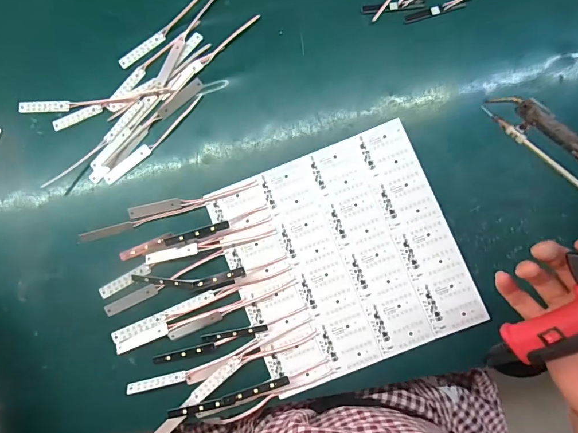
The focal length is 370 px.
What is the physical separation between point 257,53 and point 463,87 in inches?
8.98

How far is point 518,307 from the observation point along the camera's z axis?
33.4cm

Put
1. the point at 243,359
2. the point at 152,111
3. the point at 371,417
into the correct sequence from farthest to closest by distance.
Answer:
the point at 152,111 → the point at 243,359 → the point at 371,417

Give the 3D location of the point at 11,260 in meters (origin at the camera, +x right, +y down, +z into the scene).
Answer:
(-0.304, 0.049, 0.384)

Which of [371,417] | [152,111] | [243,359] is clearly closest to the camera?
[371,417]

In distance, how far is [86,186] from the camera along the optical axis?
39.9 centimetres

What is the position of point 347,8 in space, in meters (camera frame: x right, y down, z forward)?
(0.064, -0.232, 0.431)

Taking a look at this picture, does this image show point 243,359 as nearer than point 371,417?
No

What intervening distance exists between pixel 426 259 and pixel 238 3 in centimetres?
35.2

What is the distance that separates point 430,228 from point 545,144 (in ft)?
0.438

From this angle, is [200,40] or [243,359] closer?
[243,359]

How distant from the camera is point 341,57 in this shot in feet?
1.395

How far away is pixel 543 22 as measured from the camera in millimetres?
431

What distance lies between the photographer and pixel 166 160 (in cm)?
40.6

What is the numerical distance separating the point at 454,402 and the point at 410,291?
0.161m

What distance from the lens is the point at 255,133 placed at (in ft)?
1.349

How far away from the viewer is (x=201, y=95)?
0.415 metres

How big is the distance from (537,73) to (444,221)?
192 mm

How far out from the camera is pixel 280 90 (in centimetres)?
41.6

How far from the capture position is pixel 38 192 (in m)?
0.396

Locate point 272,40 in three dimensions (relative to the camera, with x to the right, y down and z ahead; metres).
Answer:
(-0.020, -0.197, 0.425)

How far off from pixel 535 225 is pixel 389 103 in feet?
0.649

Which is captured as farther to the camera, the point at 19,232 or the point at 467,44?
the point at 467,44
